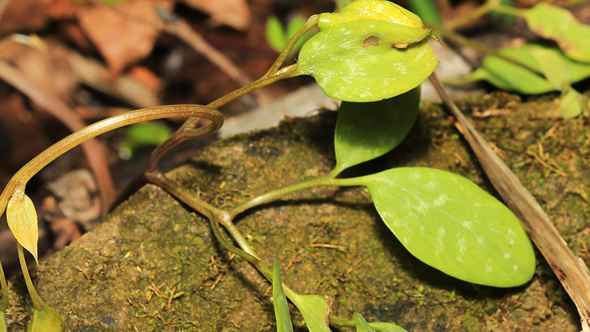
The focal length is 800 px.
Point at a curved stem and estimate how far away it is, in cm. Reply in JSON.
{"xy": [104, 129], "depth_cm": 8.3}
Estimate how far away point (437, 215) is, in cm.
9.0
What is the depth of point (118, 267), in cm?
9.4
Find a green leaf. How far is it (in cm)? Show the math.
Location: (454, 225)
Opposite edges: (362, 177), (533, 271)
Apparent size = sqrt((533 - 362)^2 + (271 - 177)^2) = 195 px
Physical size: about 2.2 cm
Depth = focal length * physical size / apparent size = 800 * 2.2 / 195 = 9.0 cm
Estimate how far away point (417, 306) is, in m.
0.096
